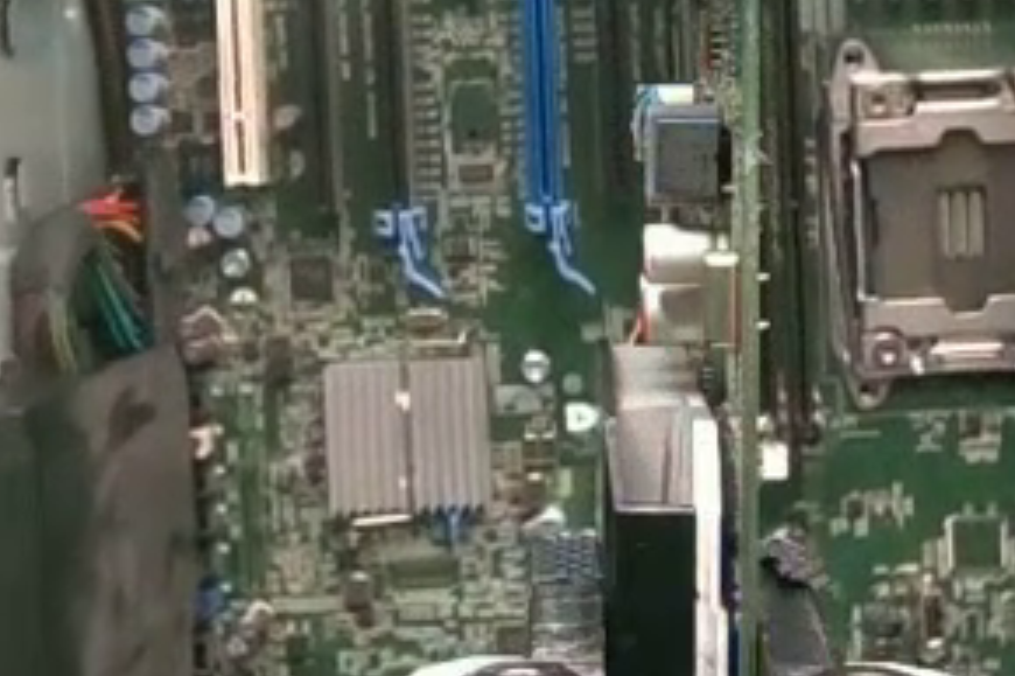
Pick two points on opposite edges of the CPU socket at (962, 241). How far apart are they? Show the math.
True size ≈ 8.4 cm
Opposite edges: (960, 73), (965, 374)
Apparent size = √((965 - 960)² + (374 - 73)²) = 301 px
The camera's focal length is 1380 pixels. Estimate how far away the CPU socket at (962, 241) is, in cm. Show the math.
Distance from the camera = focal length · true size / apparent size = 1380 · 8.4 / 301 = 38.5 cm
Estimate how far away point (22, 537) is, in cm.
27.0
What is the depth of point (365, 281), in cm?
38.6
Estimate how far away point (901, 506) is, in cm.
38.9
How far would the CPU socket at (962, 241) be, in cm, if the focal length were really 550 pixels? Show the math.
Distance from the camera = focal length · true size / apparent size = 550 · 8.4 / 301 = 15.3 cm
